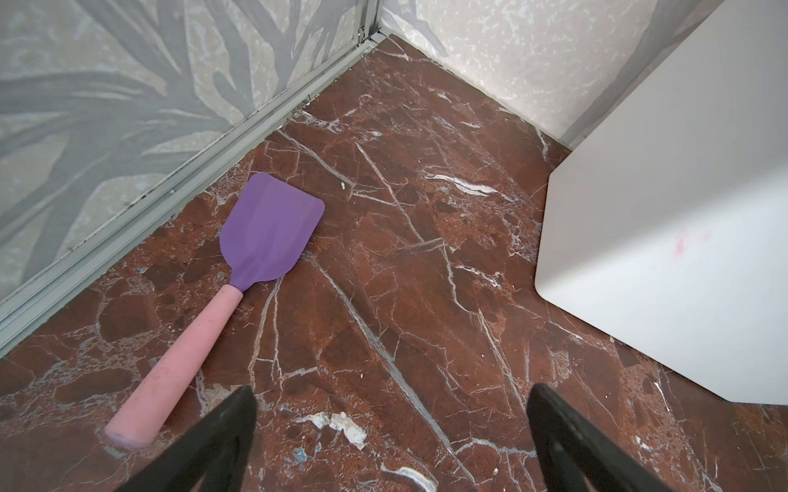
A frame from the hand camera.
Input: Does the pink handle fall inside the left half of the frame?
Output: yes
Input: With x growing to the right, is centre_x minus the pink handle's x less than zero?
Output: no
